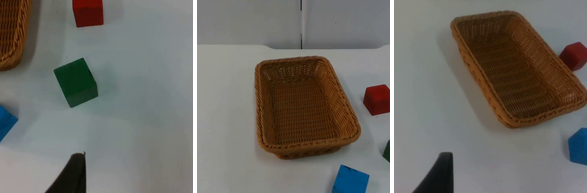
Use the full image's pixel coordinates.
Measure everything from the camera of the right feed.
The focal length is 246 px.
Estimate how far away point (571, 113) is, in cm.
53.5
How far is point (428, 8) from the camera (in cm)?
66.1
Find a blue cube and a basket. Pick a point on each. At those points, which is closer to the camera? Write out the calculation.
Blue cube: at (579, 146), depth ≈ 45.1 cm
Basket: at (462, 48), depth ≈ 50.2 cm
Compare the depths: 45.1 < 50.2
Closer to the camera: blue cube
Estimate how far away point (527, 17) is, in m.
0.719
